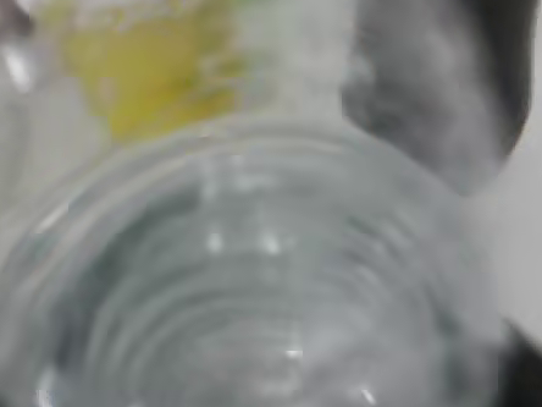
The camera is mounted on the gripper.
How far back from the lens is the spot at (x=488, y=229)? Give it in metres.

roughly 0.177 metres

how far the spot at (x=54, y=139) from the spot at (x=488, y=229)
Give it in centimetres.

roughly 15.7 centimetres

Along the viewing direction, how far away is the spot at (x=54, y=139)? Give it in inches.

roughly 8.9 inches

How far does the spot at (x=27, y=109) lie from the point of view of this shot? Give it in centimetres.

roughly 23.9 centimetres

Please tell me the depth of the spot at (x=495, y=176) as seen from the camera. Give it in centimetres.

roughly 18.9 centimetres

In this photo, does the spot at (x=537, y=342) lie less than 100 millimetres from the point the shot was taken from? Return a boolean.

false

